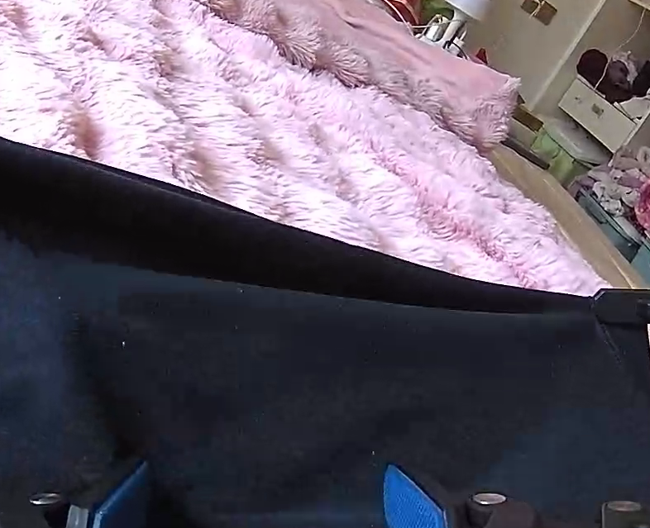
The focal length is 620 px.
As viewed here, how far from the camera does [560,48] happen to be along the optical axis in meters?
2.364

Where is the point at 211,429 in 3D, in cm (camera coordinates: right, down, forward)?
(-3.3, 4.9, 17.5)

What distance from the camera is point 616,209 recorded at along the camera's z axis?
2.022m

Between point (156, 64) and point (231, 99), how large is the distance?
0.062 m

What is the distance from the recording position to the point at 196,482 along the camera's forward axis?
0.163 meters

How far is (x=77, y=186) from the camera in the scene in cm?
19.3

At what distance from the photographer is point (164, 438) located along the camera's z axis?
0.548 feet

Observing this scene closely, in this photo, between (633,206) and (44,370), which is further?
(633,206)

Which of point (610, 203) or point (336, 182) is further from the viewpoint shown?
point (610, 203)

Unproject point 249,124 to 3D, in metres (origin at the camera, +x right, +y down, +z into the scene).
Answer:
(-0.052, -0.099, 0.424)

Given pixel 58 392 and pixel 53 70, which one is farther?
pixel 53 70

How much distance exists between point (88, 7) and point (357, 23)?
0.562 m

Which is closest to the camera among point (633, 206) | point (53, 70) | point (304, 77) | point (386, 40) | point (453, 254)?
point (53, 70)

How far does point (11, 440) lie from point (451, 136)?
730 mm

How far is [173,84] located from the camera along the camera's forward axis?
0.426m

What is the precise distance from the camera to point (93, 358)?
17.2 centimetres

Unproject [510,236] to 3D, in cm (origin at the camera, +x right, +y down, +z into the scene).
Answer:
(15.0, -2.4, 48.6)

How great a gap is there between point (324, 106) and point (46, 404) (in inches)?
17.43

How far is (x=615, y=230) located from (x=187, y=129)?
77.89 inches

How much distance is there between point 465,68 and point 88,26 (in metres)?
0.589

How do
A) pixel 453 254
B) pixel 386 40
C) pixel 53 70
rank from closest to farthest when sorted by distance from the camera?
pixel 53 70
pixel 453 254
pixel 386 40

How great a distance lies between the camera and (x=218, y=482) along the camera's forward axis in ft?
0.547

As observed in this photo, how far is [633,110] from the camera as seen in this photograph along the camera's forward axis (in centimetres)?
214.1
